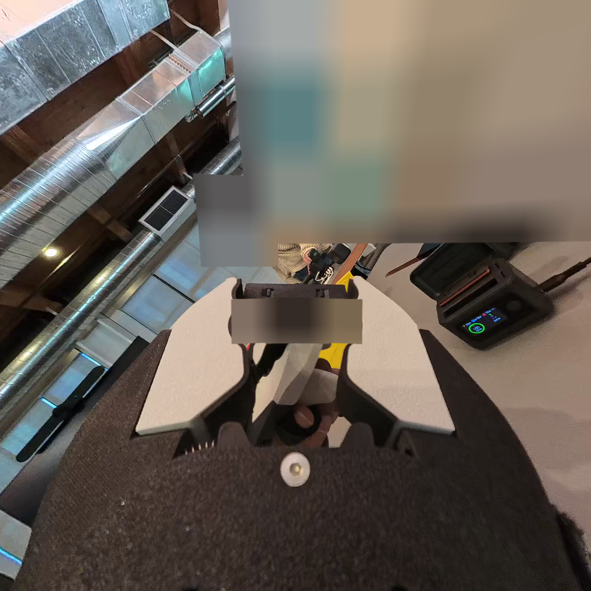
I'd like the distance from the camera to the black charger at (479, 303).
About 22.3cm
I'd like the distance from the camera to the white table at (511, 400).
About 19.7cm
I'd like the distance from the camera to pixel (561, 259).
About 23.4cm
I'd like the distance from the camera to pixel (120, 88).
About 249.4cm
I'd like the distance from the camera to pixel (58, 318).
About 293.5cm
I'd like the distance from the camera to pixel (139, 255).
About 326.2cm
